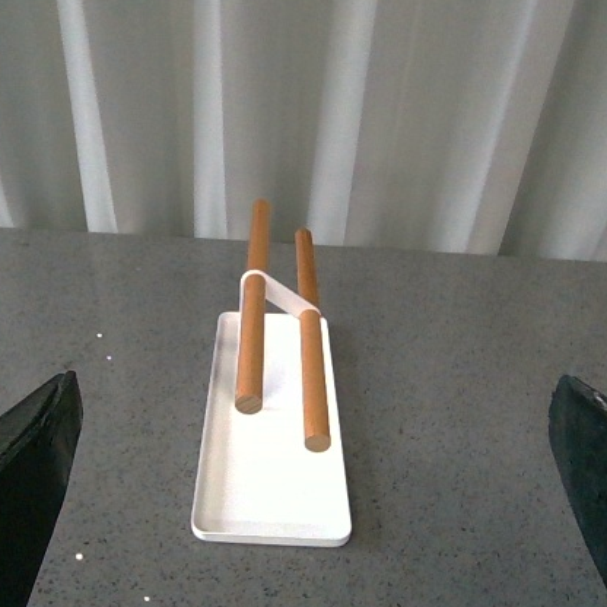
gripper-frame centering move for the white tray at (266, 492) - left: 3 mm, down: 261 mm
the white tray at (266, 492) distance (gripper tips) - 326 mm
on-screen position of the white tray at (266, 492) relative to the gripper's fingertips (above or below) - below
